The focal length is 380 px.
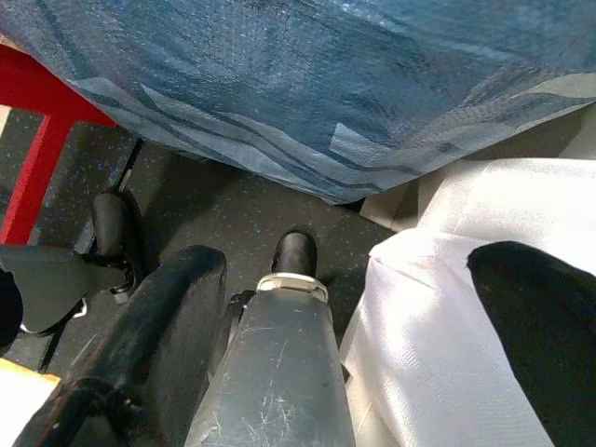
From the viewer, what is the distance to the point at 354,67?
0.497 ft

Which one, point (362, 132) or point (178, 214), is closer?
point (362, 132)

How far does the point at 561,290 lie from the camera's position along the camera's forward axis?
0.232 feet

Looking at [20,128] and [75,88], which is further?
[20,128]

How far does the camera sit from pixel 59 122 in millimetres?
481

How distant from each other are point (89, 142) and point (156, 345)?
639mm

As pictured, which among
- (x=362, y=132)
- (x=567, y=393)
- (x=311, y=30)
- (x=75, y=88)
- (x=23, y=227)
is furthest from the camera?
(x=23, y=227)

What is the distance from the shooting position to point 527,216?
9.47 inches

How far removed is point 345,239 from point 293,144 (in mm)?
399

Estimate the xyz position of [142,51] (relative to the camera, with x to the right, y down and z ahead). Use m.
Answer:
(-0.081, -0.086, 0.194)

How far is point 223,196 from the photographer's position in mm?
617

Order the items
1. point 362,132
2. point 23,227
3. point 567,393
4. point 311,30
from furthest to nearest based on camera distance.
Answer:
point 23,227 > point 362,132 > point 311,30 > point 567,393

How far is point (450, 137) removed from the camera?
21.6cm

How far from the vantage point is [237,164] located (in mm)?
354

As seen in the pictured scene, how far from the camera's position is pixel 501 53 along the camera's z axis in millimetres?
131

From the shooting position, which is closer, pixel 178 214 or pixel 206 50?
pixel 206 50

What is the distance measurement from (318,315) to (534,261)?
0.162 meters

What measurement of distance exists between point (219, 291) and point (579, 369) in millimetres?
77

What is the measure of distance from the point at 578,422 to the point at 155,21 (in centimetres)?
19.7

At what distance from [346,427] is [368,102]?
0.138m

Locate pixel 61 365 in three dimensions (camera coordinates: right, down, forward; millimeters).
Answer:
(-410, 254, 651)

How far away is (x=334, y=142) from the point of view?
0.727 ft

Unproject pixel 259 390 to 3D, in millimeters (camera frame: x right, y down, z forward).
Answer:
(-16, 69, 150)
